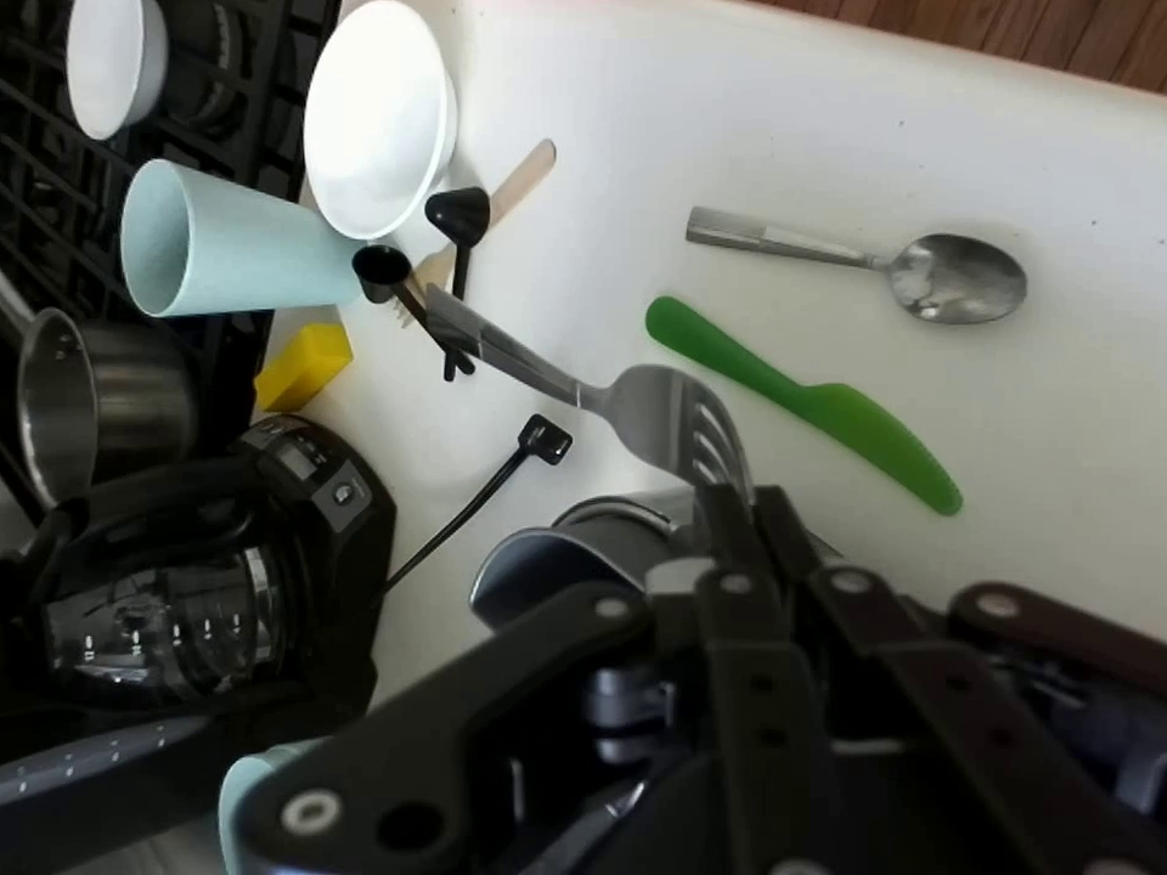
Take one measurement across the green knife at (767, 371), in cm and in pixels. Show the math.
Physical size ≈ 16.6 cm
Edge pixels: (653, 302), (957, 487)
Size in the image = √((957 - 653)² + (487 - 302)²) = 356 px
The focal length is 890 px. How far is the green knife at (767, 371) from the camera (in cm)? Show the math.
Depth = focal length × physical size / size in the image = 890 × 16.6 / 356 = 41.5 cm
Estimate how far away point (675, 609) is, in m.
0.128
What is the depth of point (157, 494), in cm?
50.6
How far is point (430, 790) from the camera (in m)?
0.089
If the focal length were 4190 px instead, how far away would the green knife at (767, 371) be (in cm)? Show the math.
Depth = focal length × physical size / size in the image = 4190 × 16.6 / 356 = 195.4 cm
